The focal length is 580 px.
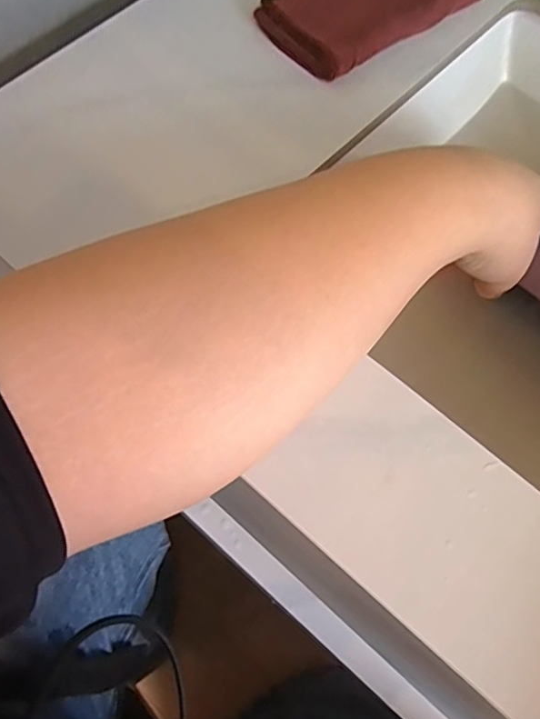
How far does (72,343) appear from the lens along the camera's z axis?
210mm

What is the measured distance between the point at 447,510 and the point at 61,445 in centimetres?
17.3

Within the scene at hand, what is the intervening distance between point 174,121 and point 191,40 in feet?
0.225

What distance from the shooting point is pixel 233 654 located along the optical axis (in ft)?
3.138

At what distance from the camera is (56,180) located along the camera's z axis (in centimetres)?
35.0

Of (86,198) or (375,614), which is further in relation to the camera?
(86,198)

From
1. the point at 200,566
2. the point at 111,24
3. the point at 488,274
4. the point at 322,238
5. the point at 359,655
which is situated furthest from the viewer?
the point at 200,566

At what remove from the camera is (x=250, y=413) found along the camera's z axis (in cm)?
23.2

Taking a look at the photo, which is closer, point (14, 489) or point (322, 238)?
point (14, 489)

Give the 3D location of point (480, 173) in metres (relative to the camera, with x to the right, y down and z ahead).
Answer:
(0.103, -0.090, 0.293)

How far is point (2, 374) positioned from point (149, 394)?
0.050 metres

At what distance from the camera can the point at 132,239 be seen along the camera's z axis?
24.1 cm

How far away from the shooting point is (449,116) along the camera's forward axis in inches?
18.03

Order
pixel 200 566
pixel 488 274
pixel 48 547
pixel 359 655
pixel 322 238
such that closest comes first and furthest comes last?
pixel 48 547 < pixel 322 238 < pixel 488 274 < pixel 359 655 < pixel 200 566

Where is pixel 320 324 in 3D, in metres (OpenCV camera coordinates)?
(0.021, -0.014, 0.242)

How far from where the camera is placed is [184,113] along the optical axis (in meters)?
0.369

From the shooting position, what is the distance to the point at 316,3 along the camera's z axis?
1.305 ft

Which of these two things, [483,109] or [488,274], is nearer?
[488,274]

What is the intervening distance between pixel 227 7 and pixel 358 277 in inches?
10.25

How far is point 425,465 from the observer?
27.5cm

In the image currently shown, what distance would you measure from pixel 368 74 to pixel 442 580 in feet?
1.014

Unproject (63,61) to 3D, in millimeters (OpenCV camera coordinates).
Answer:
(-130, -186, 387)

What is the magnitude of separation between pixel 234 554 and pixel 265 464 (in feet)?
1.381
